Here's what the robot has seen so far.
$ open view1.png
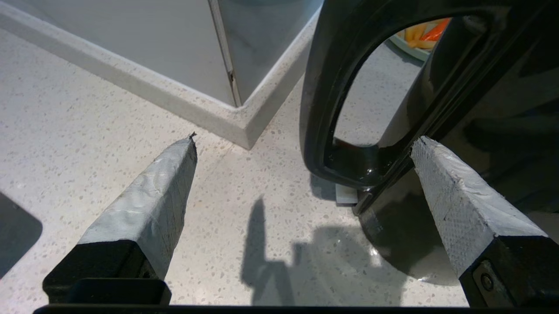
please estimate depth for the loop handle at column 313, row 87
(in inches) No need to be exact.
5 in
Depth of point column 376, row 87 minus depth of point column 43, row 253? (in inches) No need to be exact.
4 in
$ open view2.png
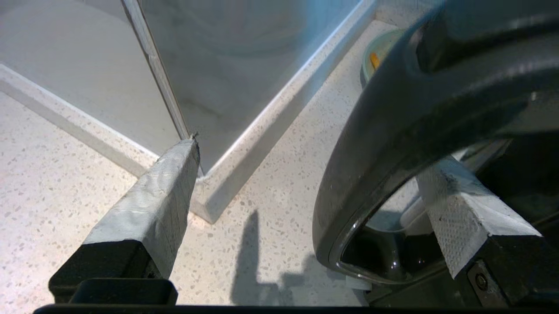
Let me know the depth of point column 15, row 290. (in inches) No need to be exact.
9 in
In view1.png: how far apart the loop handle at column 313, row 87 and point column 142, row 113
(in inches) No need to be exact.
11 in
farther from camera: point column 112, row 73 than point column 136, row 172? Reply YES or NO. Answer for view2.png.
NO
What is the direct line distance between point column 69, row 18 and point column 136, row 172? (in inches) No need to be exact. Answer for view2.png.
6 in
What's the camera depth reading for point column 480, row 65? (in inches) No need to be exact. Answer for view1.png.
4 in
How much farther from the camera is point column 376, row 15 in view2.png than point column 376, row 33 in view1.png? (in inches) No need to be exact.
13 in
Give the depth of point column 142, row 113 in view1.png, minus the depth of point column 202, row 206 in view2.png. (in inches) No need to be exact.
4 in
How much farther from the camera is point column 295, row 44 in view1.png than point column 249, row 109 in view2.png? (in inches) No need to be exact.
3 in
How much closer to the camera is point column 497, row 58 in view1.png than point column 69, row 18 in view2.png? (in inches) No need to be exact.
2 in
